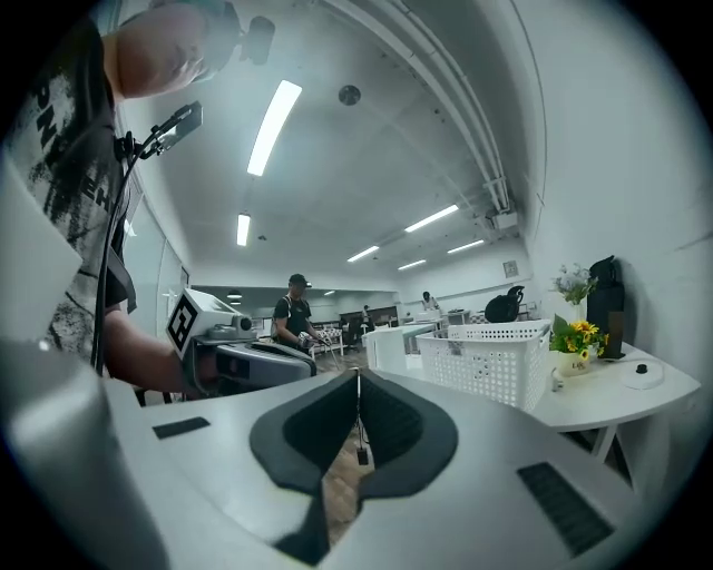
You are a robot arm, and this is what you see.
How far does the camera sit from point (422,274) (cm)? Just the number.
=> 653.0
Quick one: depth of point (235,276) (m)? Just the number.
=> 4.213
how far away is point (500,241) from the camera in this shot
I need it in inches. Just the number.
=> 191.2
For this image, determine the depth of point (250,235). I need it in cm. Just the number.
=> 431.6
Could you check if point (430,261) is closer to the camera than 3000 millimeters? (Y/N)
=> N
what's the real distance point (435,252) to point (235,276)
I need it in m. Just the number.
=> 6.759
